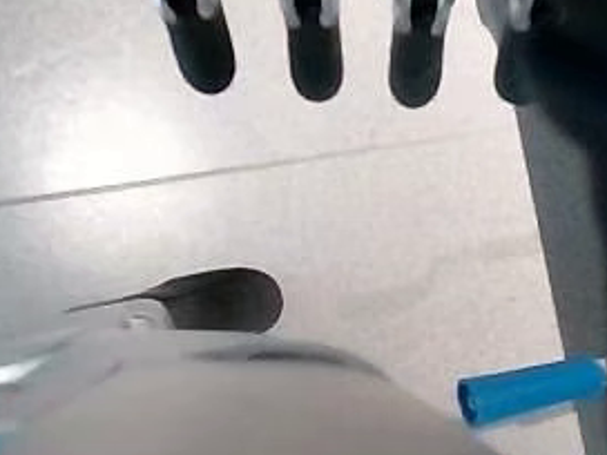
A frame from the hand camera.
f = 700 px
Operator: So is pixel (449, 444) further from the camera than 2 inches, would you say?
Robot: Yes.
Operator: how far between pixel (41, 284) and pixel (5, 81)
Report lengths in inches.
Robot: 6.7 inches.
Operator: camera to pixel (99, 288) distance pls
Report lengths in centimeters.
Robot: 61.2 centimeters.
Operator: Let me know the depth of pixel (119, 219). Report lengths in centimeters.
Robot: 62.7 centimeters.
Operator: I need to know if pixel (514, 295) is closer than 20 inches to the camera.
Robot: No.
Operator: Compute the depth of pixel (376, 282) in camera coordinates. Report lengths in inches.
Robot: 26.1 inches.
